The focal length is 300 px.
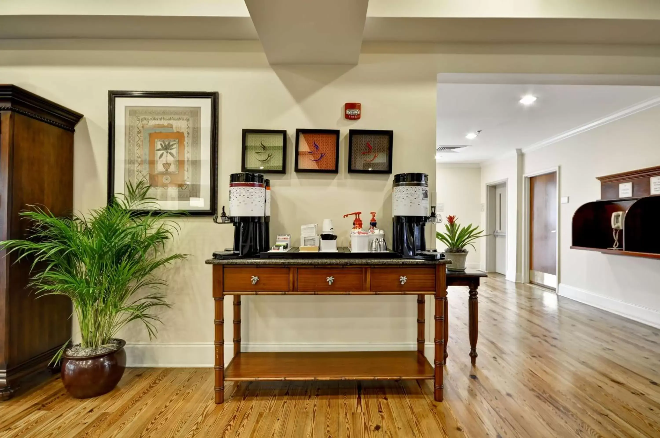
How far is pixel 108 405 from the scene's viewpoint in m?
1.78

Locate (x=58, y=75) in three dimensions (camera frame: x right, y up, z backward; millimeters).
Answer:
(-2027, 1071, -2273)

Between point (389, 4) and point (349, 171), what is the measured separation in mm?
1110

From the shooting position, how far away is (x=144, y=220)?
6.56ft

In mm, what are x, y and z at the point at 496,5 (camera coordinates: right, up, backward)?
(1086, 1389, -1979)

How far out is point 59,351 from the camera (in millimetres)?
1813

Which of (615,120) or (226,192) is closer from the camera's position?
(226,192)

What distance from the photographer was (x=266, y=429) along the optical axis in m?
1.58

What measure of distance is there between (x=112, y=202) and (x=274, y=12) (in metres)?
1.73

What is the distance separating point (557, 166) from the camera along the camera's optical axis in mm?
4652

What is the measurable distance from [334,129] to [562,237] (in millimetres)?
4158

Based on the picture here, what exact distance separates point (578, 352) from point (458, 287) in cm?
273

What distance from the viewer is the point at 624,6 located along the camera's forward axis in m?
1.98

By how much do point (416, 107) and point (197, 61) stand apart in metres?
1.69

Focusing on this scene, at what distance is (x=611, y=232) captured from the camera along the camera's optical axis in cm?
362

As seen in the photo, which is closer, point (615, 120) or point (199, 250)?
point (199, 250)

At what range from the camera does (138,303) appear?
7.50ft

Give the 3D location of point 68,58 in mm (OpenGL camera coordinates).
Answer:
(-1955, 1200, -2277)

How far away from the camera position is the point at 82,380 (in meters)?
1.78

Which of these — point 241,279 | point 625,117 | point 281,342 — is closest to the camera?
point 241,279

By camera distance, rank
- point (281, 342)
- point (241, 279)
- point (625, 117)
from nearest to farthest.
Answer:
1. point (241, 279)
2. point (281, 342)
3. point (625, 117)

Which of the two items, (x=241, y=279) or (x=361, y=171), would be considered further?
(x=361, y=171)

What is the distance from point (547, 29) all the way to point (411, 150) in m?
1.20
